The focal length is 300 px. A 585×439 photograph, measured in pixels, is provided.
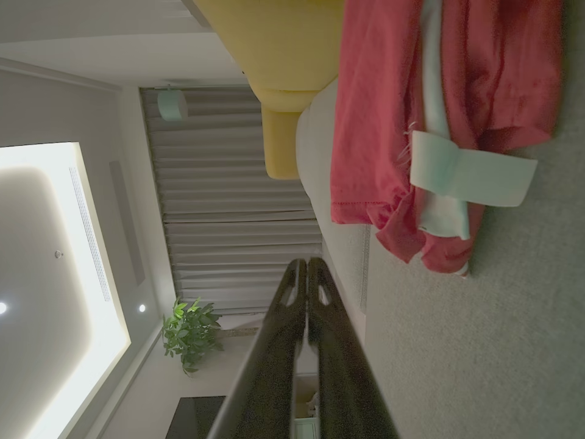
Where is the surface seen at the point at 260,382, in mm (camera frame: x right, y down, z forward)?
(-7, 33, 59)

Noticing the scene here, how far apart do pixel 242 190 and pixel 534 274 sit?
3777mm

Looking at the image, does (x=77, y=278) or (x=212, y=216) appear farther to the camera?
(x=212, y=216)

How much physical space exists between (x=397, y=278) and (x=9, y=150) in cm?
291.2

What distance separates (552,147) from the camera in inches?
4.71

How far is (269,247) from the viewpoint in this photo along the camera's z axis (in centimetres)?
402.4

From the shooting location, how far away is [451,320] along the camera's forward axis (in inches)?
7.29

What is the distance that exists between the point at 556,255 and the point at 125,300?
404.4cm

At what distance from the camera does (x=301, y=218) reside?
391.7 cm

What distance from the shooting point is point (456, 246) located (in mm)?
155

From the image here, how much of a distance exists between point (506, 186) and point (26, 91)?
3.153 metres

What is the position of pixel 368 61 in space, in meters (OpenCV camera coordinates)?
(0.043, -0.089, 0.174)

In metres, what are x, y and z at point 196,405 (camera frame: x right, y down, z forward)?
(-0.907, 1.749, 2.709)

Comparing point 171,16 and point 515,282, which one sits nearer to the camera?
point 515,282

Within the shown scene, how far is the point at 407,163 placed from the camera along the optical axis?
0.165 m

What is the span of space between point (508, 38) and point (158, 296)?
15.031ft

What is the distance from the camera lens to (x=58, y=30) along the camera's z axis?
1.629 m

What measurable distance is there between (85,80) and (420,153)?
3507 millimetres

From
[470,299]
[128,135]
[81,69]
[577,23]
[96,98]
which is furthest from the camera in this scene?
[128,135]

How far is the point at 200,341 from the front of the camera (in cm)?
328.8

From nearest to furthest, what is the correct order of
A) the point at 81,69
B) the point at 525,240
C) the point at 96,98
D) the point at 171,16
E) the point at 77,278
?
the point at 525,240 → the point at 171,16 → the point at 81,69 → the point at 77,278 → the point at 96,98

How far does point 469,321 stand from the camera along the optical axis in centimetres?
16.8

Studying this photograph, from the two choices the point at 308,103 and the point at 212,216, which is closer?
the point at 308,103
